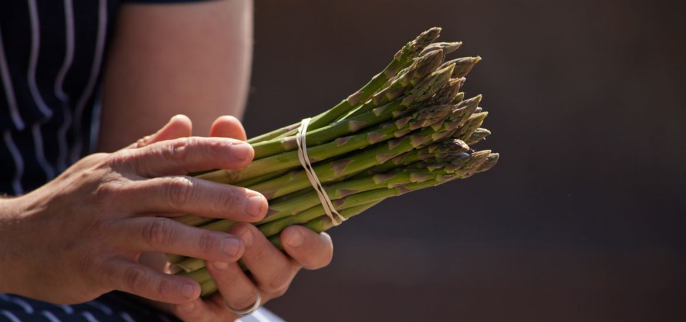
**Question:** Can you measure the rubber band at pixel (x=313, y=175) to the asparagus spear at pixel (x=366, y=197) in millimetres? Digits only.
**Answer:** 32

**Question:** Would you say the point at (x=174, y=62) or the asparagus spear at pixel (x=366, y=197) is farther from the camera?
**Answer:** point at (x=174, y=62)

**Question:** Which is the more distant of the bunch of asparagus and the point at (x=204, y=102)?
**Answer:** point at (x=204, y=102)

**Question:** I want to know how far the rubber band at pixel (x=313, y=175) is from the camera. Give it in millimetres. Digits only.
**Answer:** 602

